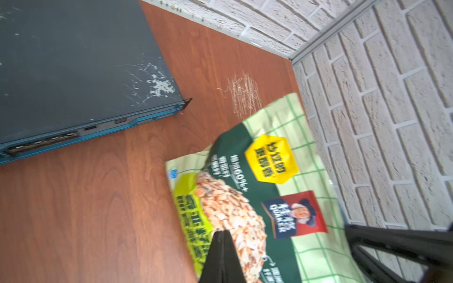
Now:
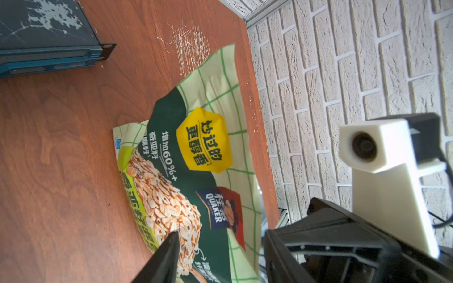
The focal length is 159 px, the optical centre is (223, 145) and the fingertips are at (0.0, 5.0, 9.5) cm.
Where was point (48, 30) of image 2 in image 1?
[158, 97]
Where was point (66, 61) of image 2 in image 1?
[163, 113]
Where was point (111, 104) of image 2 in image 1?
[186, 139]
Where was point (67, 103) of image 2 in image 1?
[161, 140]
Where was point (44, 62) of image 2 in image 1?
[152, 115]
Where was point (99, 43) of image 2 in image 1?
[183, 99]
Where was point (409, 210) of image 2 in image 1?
out of view
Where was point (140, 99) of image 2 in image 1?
[204, 134]
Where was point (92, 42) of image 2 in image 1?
[179, 99]
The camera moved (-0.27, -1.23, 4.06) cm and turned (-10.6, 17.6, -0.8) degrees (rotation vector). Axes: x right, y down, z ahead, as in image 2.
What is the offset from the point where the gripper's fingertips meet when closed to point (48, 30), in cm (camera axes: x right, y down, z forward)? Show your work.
In image 1: (158, 97)
Lens distortion: small
With the camera's turn undone = (158, 97) rotated by (10.6, -17.6, 0.8) degrees = (81, 46)
Parallax in x = 81 - 48 = 33 px
Pixels from centre = 81 - 223 = -142 px
Depth = (focal length × move right - pixels from centre × move ahead) / parallax = (159 × (-0.27) - (-142) × 4.06) / 33 = (-42.93 - (-576.52)) / 33 = 533.59 / 33 = 16.2 cm
Right of the camera ≈ -17.8 cm
Down from the camera ≈ -11.0 cm
Offset = (right, down, depth) - fingertips = (-17.8, -11.0, 16.2) - (0.0, 5.0, 9.5) = (-17.8, -16.0, 6.7) cm
Between the fingers? no
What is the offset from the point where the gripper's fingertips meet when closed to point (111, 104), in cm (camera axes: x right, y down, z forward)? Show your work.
In image 1: (186, 139)
Lens distortion: small
With the camera's turn undone = (186, 139) rotated by (10.6, -17.6, 0.8) degrees = (127, 105)
Parallax in x = 127 - 111 = 16 px
Pixels from centre = 127 - 223 = -96 px
Depth = (focal length × move right - pixels from centre × move ahead) / parallax = (159 × (-0.27) - (-96) × 4.06) / 16 = (-42.93 - (-389.76)) / 16 = 346.83 / 16 = 21.7 cm
Right of the camera ≈ -15.2 cm
Down from the camera ≈ -5.3 cm
Offset = (right, down, depth) - fingertips = (-15.2, -5.3, 21.7) - (0.0, 5.0, 9.5) = (-15.2, -10.3, 12.2) cm
Between the fingers? no
